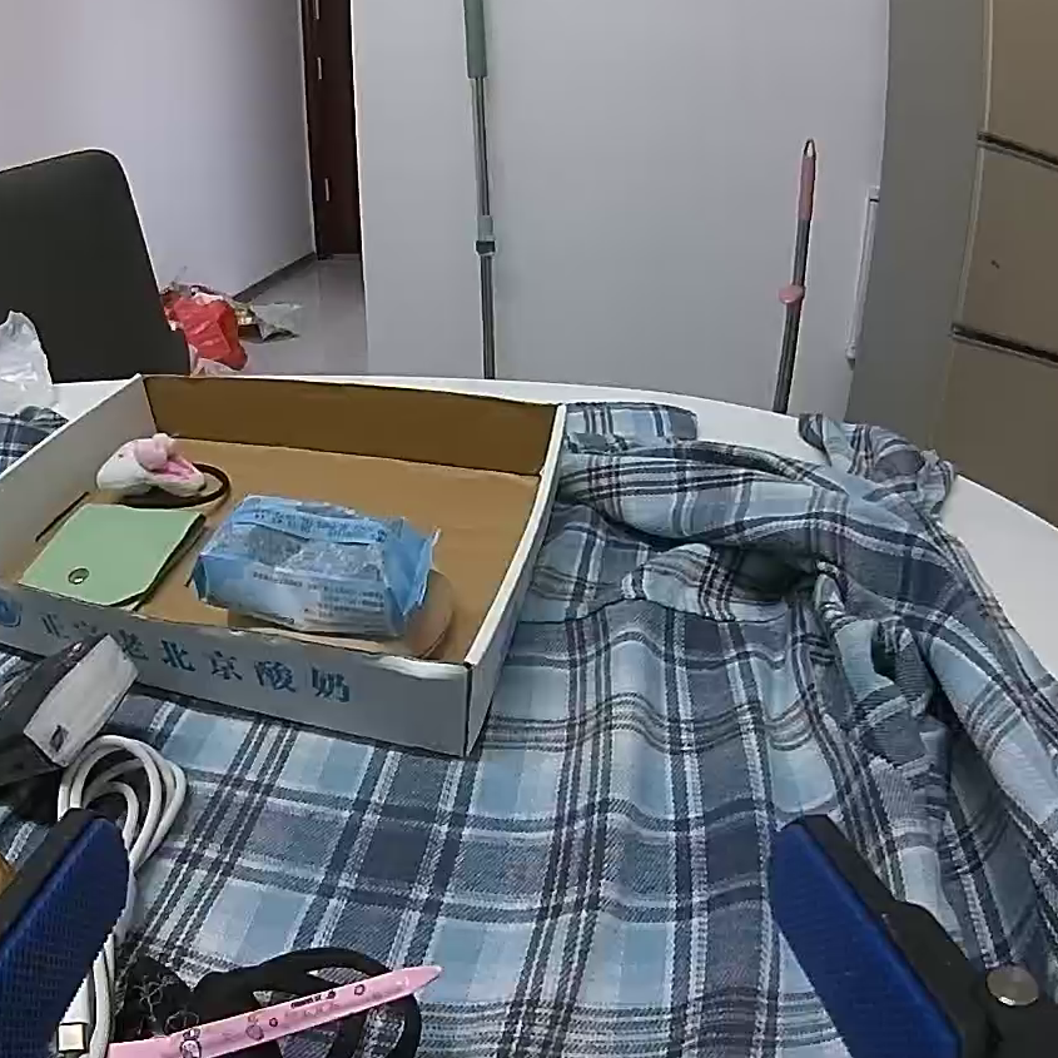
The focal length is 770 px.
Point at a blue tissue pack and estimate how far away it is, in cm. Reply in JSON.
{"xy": [302, 565], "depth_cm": 25.5}
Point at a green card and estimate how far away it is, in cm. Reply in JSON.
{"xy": [107, 554], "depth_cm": 31.7}
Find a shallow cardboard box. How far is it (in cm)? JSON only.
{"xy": [455, 462], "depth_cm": 38.1}
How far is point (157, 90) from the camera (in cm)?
235.4
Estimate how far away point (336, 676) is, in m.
0.228
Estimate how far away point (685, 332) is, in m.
1.316
